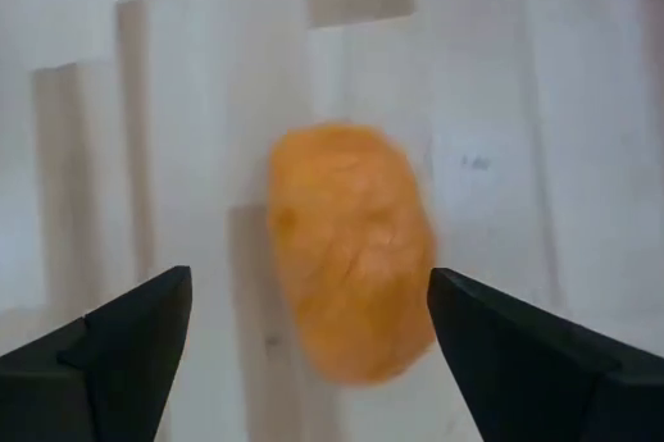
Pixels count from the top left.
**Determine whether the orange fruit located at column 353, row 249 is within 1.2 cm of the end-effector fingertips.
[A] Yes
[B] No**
[B]

